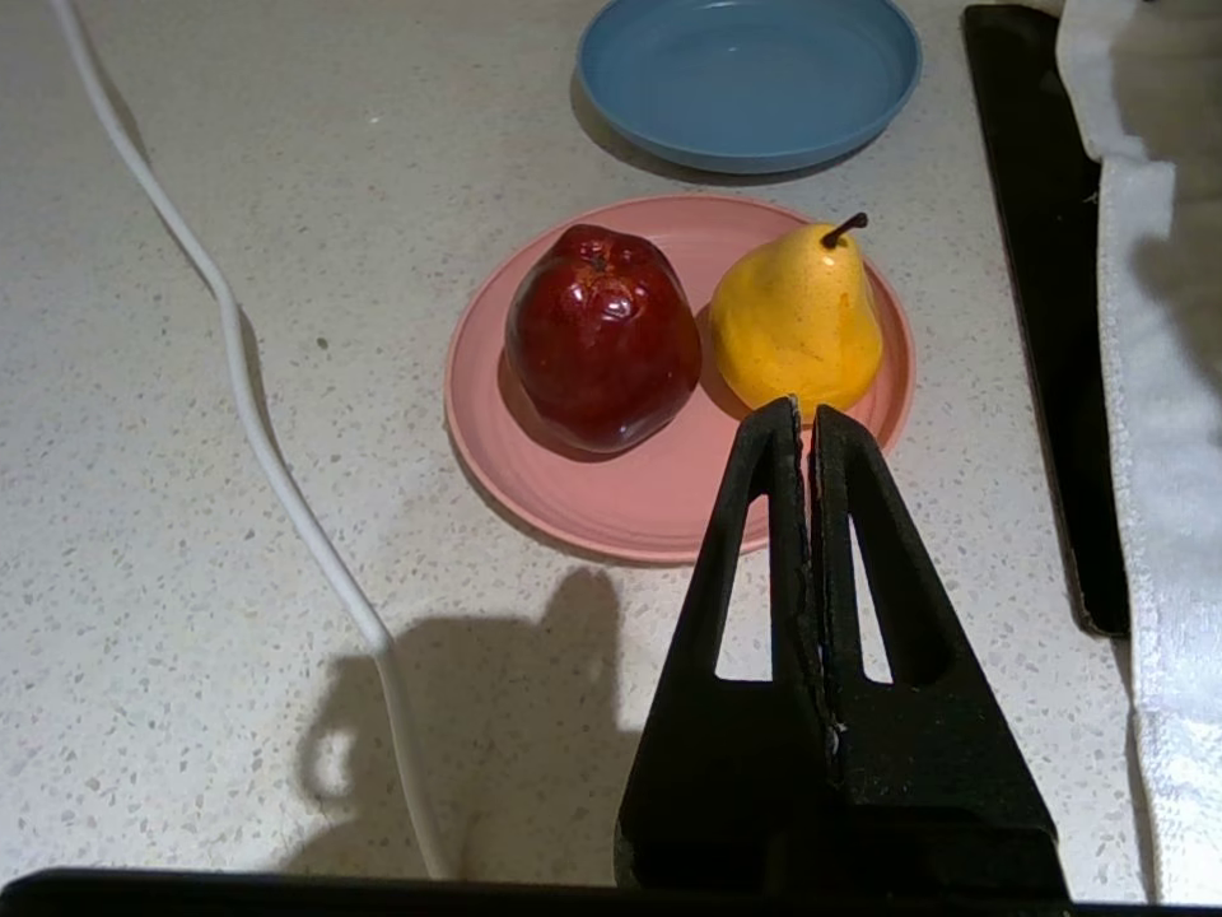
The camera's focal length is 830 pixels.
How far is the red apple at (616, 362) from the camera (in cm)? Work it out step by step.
True size ≈ 7.2 cm
Opposite edges: (552, 247), (655, 432)
Size in pixels = √((655 - 552)² + (432 - 247)²) = 212 px
Depth = focal length × true size / size in pixels = 830 × 7.2 / 212 = 28.2 cm
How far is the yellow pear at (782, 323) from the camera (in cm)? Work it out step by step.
True size ≈ 5.8 cm
Opposite edges: (711, 333), (874, 312)
Size in pixels = √((874 - 711)² + (333 - 312)²) = 164 px
Depth = focal length × true size / size in pixels = 830 × 5.8 / 164 = 29.4 cm
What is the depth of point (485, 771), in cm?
25.6
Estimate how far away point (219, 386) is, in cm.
33.3
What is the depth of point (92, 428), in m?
0.322
